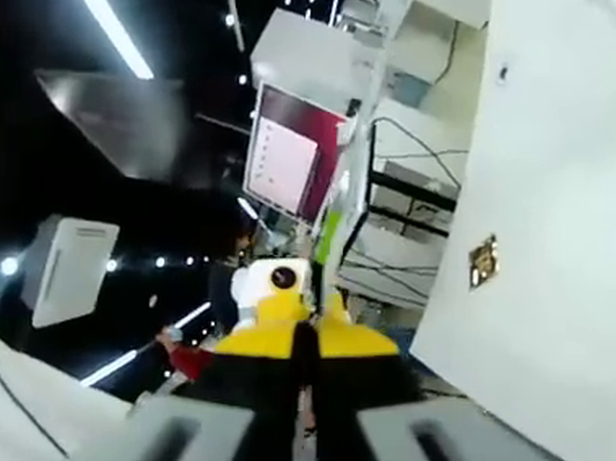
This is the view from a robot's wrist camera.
Is distance camera to the spot at [371, 367] smaller than 0.2 metres? Reply YES or NO. -> YES
Give the depth of the spot at [57, 255] relative to the camera. Roughly is fine. -> 2.0 metres
Checking: how far is the spot at [163, 15] from the spot at [106, 10]? Roughly is fine. -> 1.3 metres
Which is closer to where the photo was taken from, the spot at [462, 129] or the spot at [47, 18]? -> the spot at [47, 18]
Between the spot at [106, 10] and the spot at [163, 15], which is further from where the shot was taken? -> the spot at [163, 15]
is the spot at [494, 159] closer than 0.92 metres to the camera
Reply YES or NO. -> YES
